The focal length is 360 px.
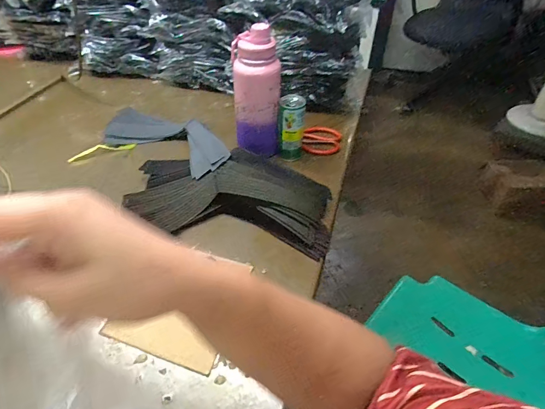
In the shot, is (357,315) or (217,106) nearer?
(217,106)

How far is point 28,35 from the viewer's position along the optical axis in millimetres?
1039

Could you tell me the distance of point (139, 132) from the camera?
2.564ft

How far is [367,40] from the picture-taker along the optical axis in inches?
58.83

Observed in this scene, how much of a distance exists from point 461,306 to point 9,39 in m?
1.449

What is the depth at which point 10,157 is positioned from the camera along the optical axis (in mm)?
753

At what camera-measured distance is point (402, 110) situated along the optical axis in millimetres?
2240

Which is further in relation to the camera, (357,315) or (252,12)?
(357,315)

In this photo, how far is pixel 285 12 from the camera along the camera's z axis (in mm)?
744

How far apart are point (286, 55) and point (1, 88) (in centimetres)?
81.4

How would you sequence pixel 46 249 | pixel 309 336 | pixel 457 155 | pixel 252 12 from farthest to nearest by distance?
pixel 457 155, pixel 252 12, pixel 309 336, pixel 46 249

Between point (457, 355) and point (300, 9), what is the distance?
805 millimetres

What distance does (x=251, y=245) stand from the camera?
607 mm

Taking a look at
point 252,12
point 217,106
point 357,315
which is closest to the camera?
point 252,12

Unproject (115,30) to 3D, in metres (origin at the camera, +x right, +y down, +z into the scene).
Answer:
(-0.423, -0.468, 0.939)

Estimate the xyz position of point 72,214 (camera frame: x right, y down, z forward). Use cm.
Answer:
(-9.4, 0.5, 16.2)

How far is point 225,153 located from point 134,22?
524 millimetres

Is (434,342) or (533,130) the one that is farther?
(533,130)

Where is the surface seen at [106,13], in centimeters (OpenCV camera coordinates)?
(-43.6, -50.3, 91.4)

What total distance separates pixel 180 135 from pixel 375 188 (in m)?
1.126

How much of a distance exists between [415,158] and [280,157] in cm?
107.9

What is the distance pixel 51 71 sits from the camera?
1.119 m

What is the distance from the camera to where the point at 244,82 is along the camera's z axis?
652 millimetres
